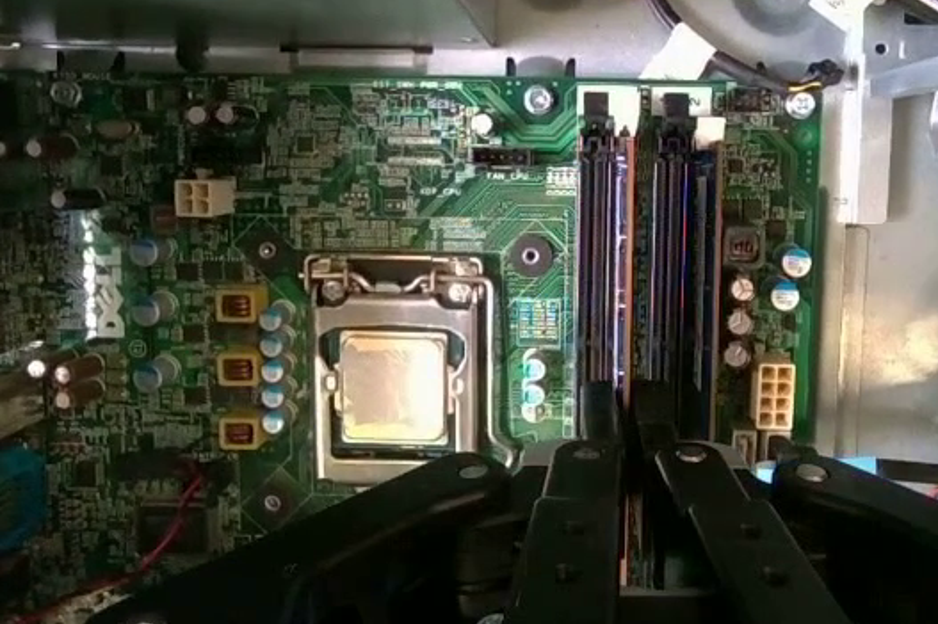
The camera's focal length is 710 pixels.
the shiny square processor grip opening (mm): 31
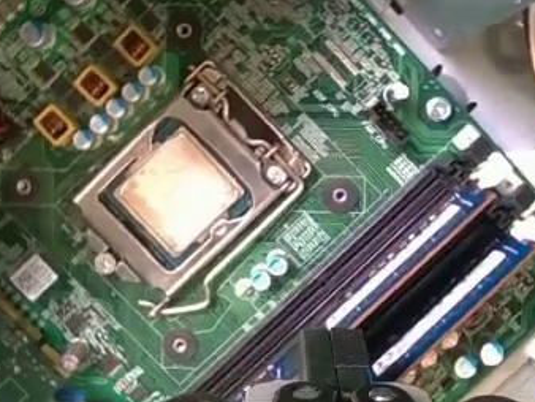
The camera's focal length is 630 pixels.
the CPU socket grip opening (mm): 67
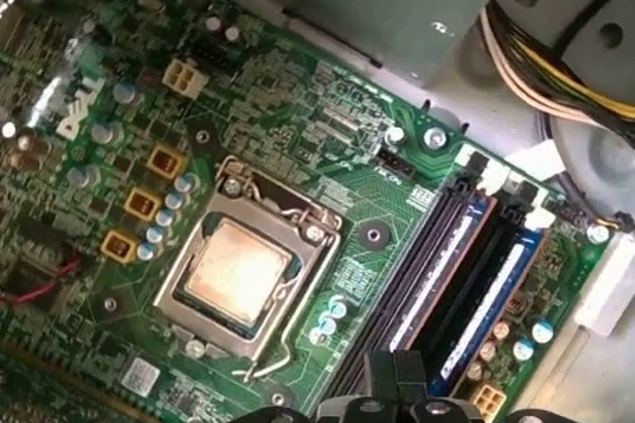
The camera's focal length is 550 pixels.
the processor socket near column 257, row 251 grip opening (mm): 50
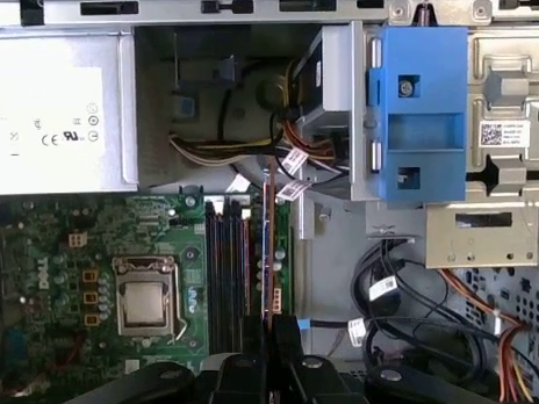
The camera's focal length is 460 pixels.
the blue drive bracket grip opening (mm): 41
